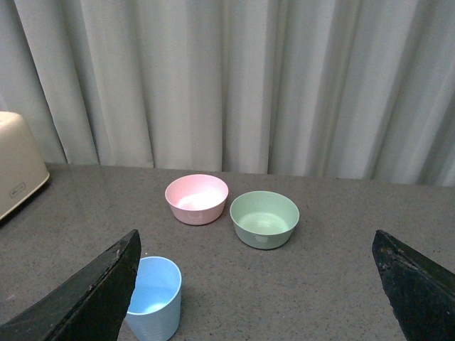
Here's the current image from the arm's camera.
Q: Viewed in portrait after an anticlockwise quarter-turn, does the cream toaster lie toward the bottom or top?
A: bottom
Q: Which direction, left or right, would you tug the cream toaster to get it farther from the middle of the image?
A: left
